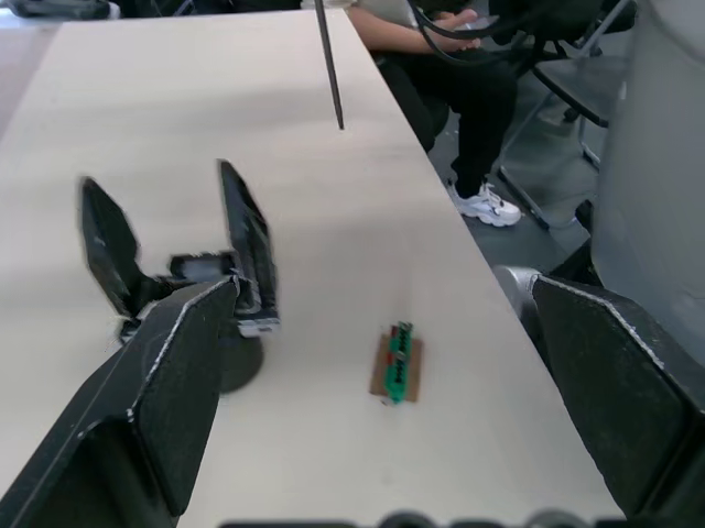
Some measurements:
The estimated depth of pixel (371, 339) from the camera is 27.2 cm.
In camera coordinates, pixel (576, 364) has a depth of 8.3 cm.
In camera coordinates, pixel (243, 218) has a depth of 17.8 cm.
